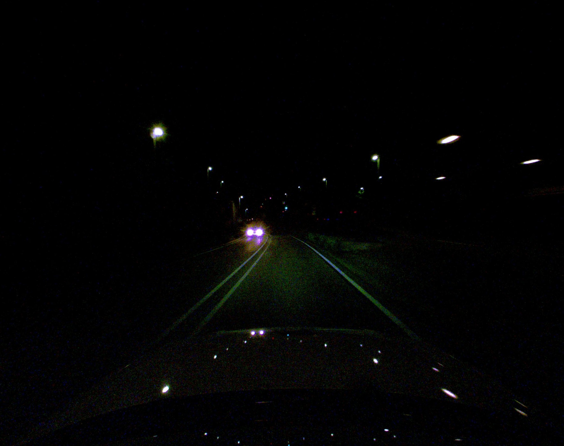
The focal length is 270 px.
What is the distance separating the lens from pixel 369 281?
22.8 feet

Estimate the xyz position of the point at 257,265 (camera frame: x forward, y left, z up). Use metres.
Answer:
(10.56, 0.98, -1.63)

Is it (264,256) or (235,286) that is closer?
(235,286)

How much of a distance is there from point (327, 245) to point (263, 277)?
951 centimetres

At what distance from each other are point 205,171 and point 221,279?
44.9m

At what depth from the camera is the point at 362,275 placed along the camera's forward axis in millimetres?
7571

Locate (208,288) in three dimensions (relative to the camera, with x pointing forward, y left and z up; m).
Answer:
(6.71, 1.81, -1.61)

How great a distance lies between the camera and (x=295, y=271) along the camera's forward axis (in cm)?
885

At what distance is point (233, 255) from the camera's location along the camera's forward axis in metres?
14.4

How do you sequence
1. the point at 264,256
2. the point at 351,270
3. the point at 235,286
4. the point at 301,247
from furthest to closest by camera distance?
the point at 301,247
the point at 264,256
the point at 351,270
the point at 235,286

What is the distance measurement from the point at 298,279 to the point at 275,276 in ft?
2.56

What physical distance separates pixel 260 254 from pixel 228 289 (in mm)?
7755

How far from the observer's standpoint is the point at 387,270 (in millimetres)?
7663

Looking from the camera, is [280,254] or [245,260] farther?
[280,254]

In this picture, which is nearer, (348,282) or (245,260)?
(348,282)

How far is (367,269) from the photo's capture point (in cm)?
810

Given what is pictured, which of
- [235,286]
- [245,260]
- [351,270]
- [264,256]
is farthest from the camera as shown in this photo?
[264,256]

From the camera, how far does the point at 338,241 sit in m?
15.2

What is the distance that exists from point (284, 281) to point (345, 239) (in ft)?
26.5

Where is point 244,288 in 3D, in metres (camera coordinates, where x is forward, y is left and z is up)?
(6.64, 0.91, -1.59)

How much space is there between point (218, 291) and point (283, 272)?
2844 millimetres

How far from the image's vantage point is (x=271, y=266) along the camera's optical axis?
10.1 metres

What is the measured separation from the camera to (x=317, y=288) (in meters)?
6.37
